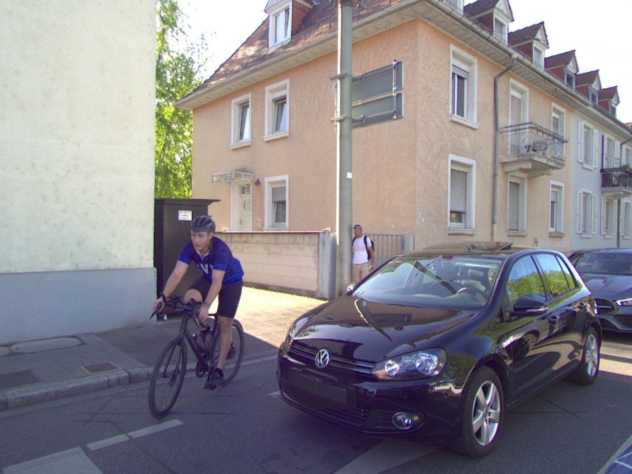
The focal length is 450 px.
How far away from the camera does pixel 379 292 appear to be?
4.55 m

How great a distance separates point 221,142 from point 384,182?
28.2 ft

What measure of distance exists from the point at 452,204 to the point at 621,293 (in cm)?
693

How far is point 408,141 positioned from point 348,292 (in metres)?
8.79

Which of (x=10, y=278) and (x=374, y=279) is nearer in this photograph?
(x=374, y=279)

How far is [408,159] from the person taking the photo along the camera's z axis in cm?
1264

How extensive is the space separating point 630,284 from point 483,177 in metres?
7.87

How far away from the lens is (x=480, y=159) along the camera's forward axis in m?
15.0

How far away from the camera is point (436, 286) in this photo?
547 cm

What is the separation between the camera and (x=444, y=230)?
13.5 metres

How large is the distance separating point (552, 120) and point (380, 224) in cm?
1091

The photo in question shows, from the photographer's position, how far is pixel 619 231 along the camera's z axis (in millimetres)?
27175

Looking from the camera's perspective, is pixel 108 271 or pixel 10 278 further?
pixel 108 271

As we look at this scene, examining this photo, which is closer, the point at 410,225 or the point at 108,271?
the point at 108,271

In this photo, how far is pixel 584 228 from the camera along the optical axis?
2259cm

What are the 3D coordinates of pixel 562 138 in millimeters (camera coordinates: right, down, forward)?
(10655, -4139, 21001)

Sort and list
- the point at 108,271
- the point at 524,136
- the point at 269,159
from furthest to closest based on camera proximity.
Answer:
the point at 524,136 → the point at 269,159 → the point at 108,271

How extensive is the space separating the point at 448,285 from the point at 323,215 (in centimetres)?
964

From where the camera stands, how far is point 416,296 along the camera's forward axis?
553 cm

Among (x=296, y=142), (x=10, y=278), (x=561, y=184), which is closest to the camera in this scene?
(x=10, y=278)

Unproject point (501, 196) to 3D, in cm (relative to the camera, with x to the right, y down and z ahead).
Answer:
(630, -133, 1624)

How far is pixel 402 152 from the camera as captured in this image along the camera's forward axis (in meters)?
12.8

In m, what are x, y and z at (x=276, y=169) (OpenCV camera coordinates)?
(-1.49, -2.37, 16.42)
